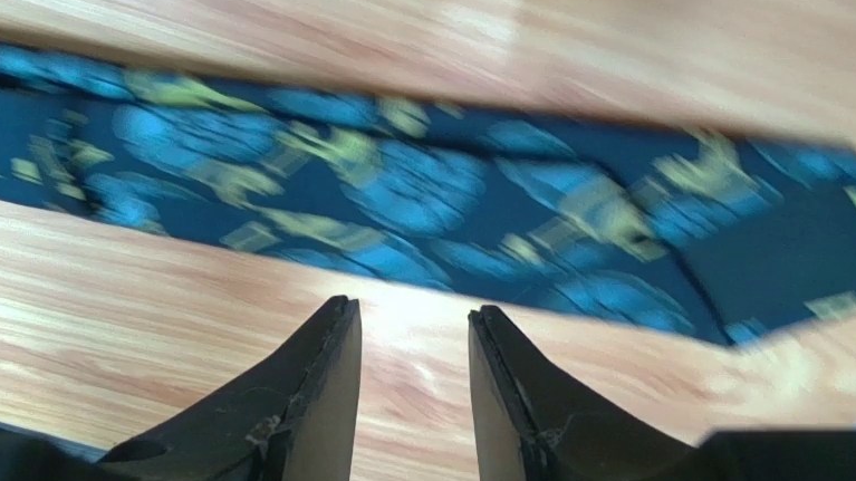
How far should you strafe to line up with the fabric at pixel [699, 233]?
Answer:
right 82 millimetres
